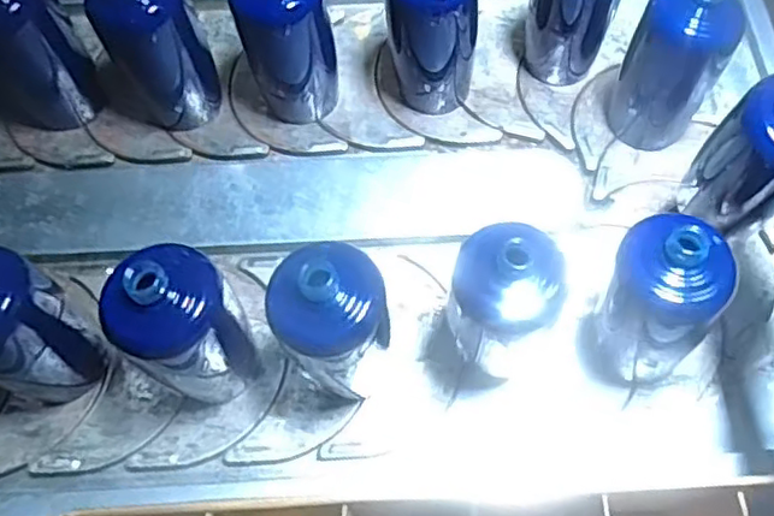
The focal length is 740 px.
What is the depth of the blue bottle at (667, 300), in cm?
56.1
